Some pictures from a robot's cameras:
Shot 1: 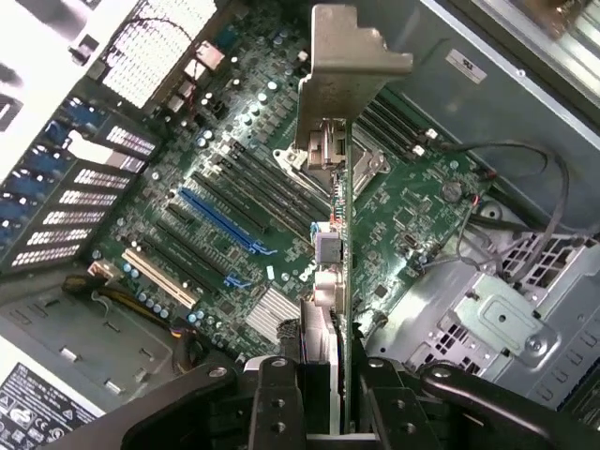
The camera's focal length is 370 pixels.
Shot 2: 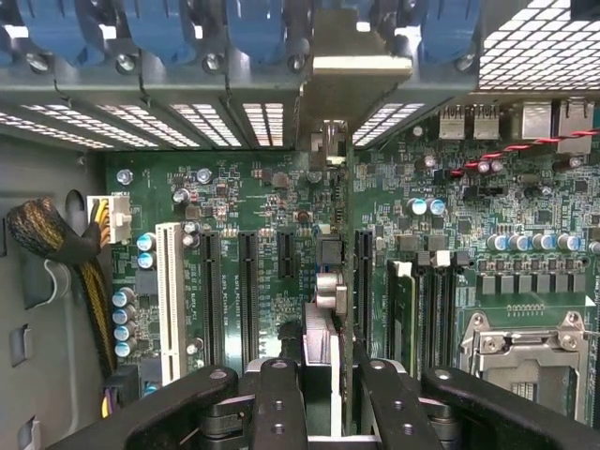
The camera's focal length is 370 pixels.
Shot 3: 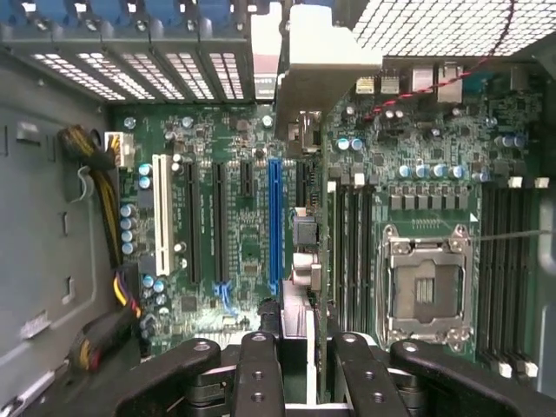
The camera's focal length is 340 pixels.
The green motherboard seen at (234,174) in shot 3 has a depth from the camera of 25.4cm.
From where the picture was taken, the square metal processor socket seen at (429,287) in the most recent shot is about 26.4cm away.
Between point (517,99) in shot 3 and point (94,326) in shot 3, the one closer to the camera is point (94,326) in shot 3.
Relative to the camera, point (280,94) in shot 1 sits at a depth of 36.7cm.
